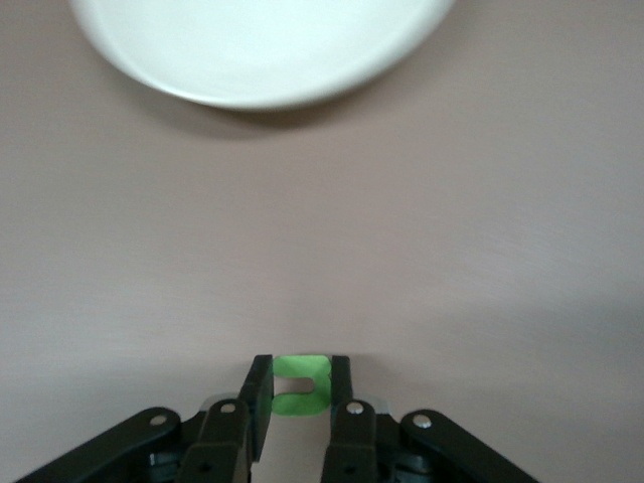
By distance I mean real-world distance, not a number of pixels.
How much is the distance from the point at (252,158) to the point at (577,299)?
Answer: roughly 16.1cm
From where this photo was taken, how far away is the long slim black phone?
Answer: I don't see a long slim black phone.
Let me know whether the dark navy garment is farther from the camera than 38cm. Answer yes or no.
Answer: I don't see the dark navy garment anywhere in the frame.
